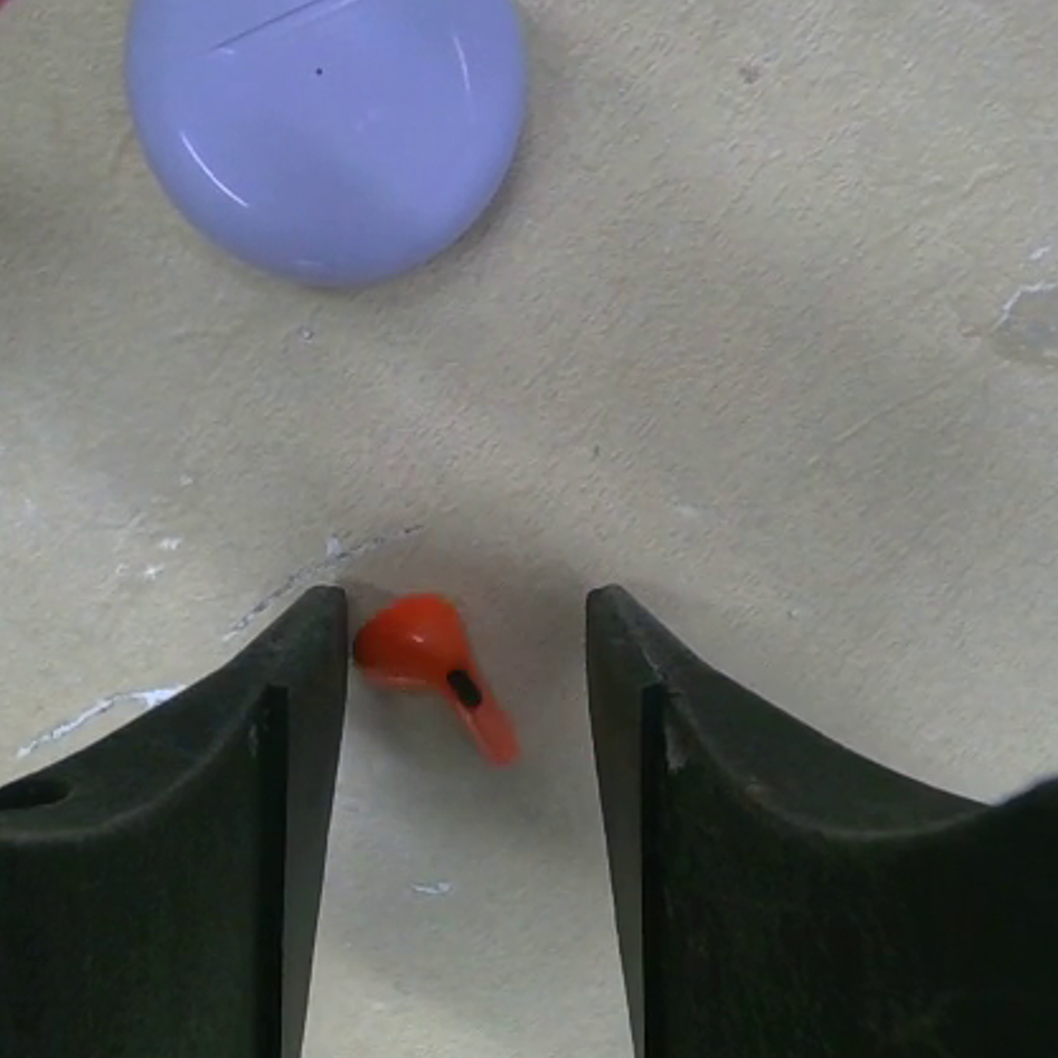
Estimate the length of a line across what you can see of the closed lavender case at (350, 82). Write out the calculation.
Physical span ≈ 4.7 cm
Edge pixels: (128, 82), (523, 82)
Apparent span = 523 − 128 = 395 px
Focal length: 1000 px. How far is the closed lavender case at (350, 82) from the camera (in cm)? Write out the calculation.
Distance from the camera = focal length × physical span ÷ apparent span = 1000 × 4.7 ÷ 395 = 11.9 cm
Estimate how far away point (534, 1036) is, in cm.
17.6
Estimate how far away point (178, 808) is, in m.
0.069
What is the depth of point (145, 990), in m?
0.063
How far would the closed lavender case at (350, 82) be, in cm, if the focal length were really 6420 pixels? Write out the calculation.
Distance from the camera = focal length × physical span ÷ apparent span = 6420 × 4.7 ÷ 395 = 76.4 cm
